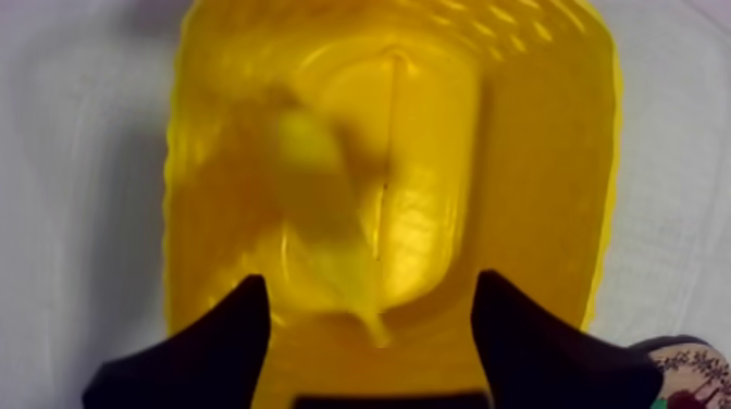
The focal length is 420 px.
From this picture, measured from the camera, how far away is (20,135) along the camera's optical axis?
0.866ft

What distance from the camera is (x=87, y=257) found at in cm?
27.5

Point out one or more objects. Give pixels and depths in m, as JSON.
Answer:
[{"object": "banana", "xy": [316, 208], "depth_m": 0.263}, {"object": "basket", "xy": [545, 163], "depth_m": 0.207}]

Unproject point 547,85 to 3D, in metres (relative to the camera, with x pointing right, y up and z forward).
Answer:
(0.097, 0.065, 0.201)

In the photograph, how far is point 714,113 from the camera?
28.1 centimetres

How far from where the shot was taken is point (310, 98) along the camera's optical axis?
254 mm

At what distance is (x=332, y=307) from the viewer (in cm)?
27.5

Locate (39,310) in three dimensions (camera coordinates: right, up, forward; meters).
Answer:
(-0.283, -0.090, 0.277)

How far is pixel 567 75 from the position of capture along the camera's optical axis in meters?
0.183

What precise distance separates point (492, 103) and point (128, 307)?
0.299 meters

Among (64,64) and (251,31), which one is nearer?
(251,31)

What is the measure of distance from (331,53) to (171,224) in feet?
0.484

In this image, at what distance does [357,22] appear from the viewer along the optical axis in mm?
236

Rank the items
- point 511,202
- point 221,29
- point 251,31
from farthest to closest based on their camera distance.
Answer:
point 511,202 > point 251,31 > point 221,29

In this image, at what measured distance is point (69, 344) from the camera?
28.0cm

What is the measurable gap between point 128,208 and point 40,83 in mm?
142

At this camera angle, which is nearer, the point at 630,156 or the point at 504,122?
the point at 504,122

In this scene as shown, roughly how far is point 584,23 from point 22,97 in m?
0.405
